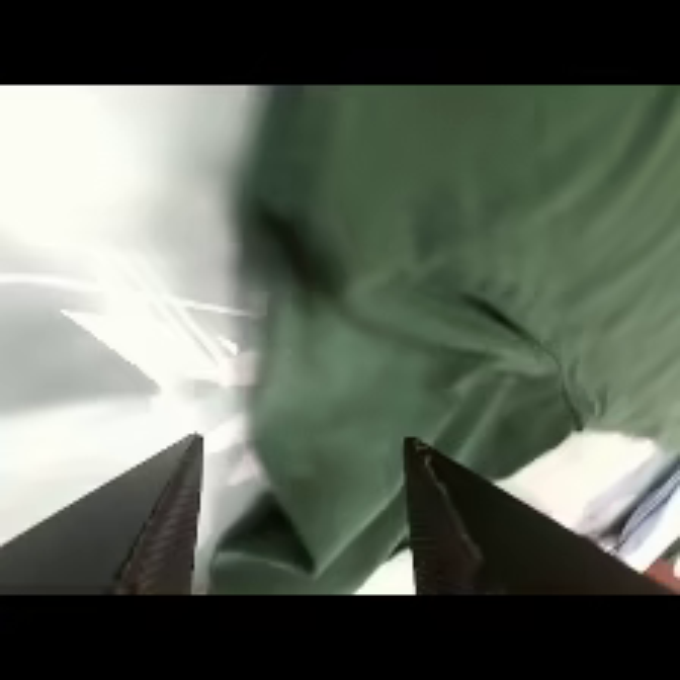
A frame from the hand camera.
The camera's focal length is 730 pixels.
Input: Does the surface at (x=344, y=135) appear closer to the camera than the surface at (x=660, y=141) in this picture?
Output: yes
Input: Does the surface at (x=104, y=344) appear closer to the camera than the surface at (x=153, y=438) in this picture?
Output: yes
Input: Does the surface at (x=305, y=116) appear closer to the camera than the surface at (x=502, y=502) in this picture?
Output: no
Input: Depth of the surface at (x=92, y=311) from the viewer? Roughly is fine.
Output: 142 mm
Input: If you stretched a string from the surface at (x=104, y=344) straight to the surface at (x=305, y=116), how long would it be? Roughly is fine.
Output: 61 mm
